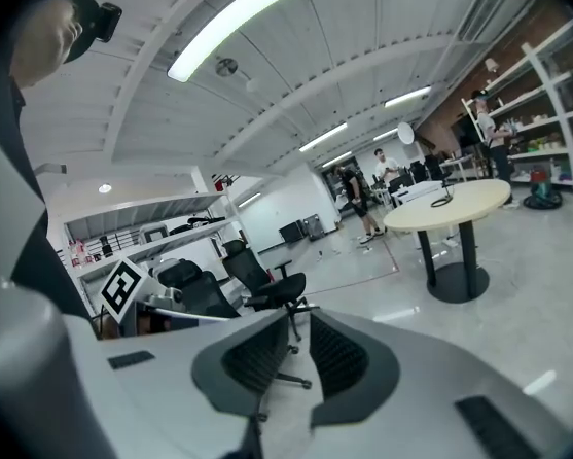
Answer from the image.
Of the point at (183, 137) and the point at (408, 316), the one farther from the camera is the point at (183, 137).
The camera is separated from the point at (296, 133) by 329 centimetres.
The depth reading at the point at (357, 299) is 144 centimetres.
